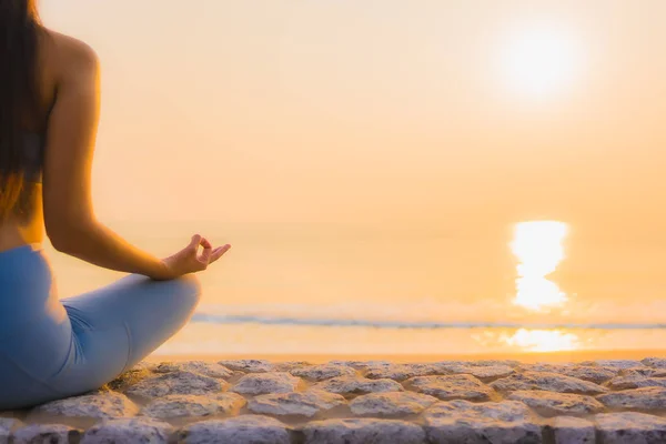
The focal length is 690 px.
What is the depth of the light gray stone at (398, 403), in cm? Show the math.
Opposite edges: (348, 404), (437, 401)
Physical size ≈ 33.5 cm
Apparent size = √((437 − 348)² + (404 − 401)²) = 89 px
Distance = focal length × physical size ÷ apparent size = 690 × 33.5 ÷ 89 = 259.7 cm
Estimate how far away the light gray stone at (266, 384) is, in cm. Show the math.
Opposite edges: (232, 386), (301, 381)
Physical size ≈ 29.6 cm
Apparent size = √((301 − 232)² + (386 − 381)²) = 69 px
Distance = focal length × physical size ÷ apparent size = 690 × 29.6 ÷ 69 = 296.0 cm
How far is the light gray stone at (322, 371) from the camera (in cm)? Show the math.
Opposite edges: (290, 372), (355, 372)
Physical size ≈ 31.5 cm
Apparent size = 355 − 290 = 65 px
Distance = focal length × physical size ÷ apparent size = 690 × 31.5 ÷ 65 = 334.4 cm
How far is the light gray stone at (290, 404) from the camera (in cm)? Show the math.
Opposite edges: (248, 409), (344, 398)
Physical size ≈ 36.9 cm
Apparent size = √((344 − 248)² + (409 − 398)²) = 97 px
Distance = focal length × physical size ÷ apparent size = 690 × 36.9 ÷ 97 = 262.5 cm
